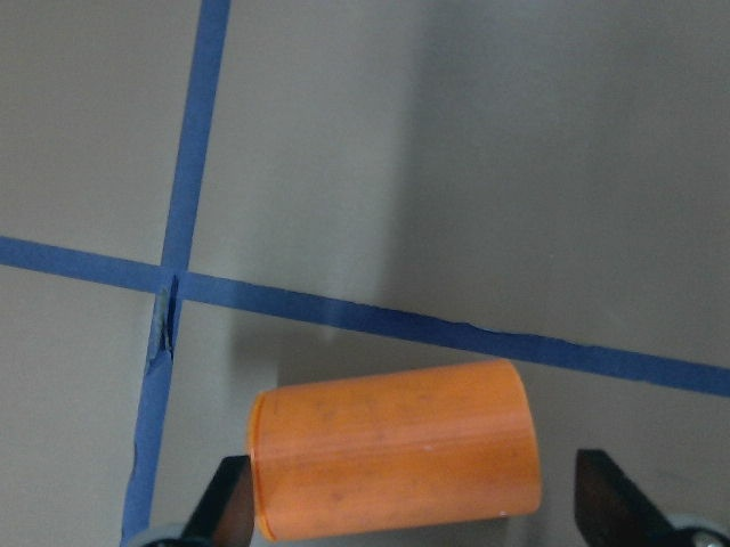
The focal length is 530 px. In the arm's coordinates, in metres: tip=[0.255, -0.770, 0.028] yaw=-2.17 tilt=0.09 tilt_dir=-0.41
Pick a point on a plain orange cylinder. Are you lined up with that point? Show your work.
Plain orange cylinder: at (424, 447)
Spot straight below the gripper: (409, 465)
Offset right in the picture ≈ 0.003 m
Offset up in the picture ≈ 0.011 m
Picture right, in the arm's axes = (cos(yaw), sin(yaw)) = (cos(-2.17), sin(-2.17)) = (-0.564, -0.826)
Picture up, in the arm's axes = (-sin(yaw), cos(yaw)) = (0.826, -0.564)
Move = offset right × picture right + offset up × picture up = 0.003 × (-0.564, -0.826) + 0.011 × (0.826, -0.564) = (0.007, -0.009) m
Goal = tip + move = (0.255, -0.770) + (0.007, -0.009) = (0.262, -0.779) m
Length of the move = √(0.007² + (-0.009)²) = 0.011 m
Lined up (within 0.02 m)? 0.011 < 0.02, so yes
